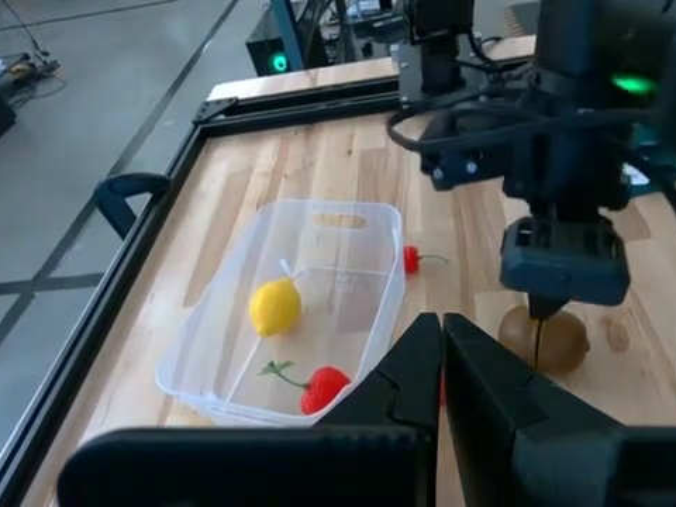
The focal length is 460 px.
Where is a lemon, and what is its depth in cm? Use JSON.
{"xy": [275, 304], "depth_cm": 41.6}
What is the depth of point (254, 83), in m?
0.785
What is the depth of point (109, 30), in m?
4.052
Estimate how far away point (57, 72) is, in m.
3.543
